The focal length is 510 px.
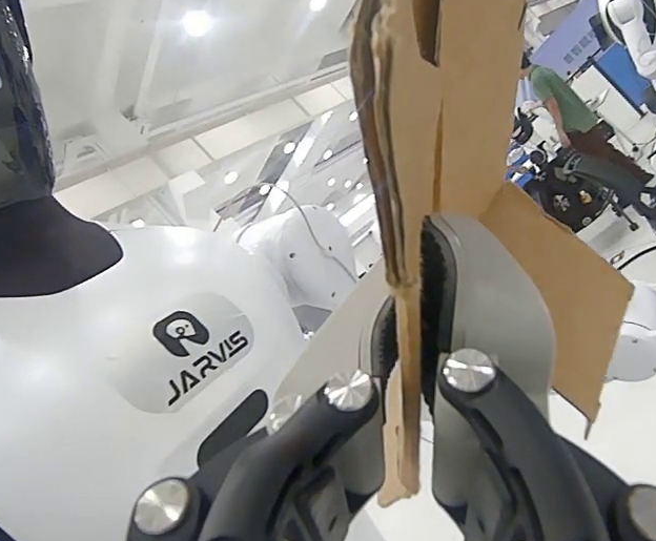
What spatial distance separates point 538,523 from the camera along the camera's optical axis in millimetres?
65

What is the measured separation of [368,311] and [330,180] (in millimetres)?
6759

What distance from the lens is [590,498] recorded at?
66 mm

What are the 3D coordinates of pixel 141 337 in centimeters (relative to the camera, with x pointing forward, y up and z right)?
(34.4, -4.3, -11.5)

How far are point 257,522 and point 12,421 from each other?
296 mm

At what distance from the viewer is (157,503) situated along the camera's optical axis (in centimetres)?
7.7

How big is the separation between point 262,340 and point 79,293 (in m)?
0.128

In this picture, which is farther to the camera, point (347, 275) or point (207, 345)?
point (347, 275)

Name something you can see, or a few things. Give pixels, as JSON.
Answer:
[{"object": "carton", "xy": [446, 64]}]

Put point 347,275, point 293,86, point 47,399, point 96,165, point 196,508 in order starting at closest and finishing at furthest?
point 196,508 → point 47,399 → point 347,275 → point 96,165 → point 293,86

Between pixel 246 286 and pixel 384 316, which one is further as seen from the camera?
pixel 246 286

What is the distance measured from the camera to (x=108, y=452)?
31.1cm

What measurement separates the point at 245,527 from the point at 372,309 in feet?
0.169

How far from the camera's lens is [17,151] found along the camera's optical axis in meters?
0.399

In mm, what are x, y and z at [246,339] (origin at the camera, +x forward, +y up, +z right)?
(382, -50, -53)

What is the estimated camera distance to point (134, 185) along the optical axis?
5.472m

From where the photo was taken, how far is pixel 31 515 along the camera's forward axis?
296mm

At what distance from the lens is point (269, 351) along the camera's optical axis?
0.397 m
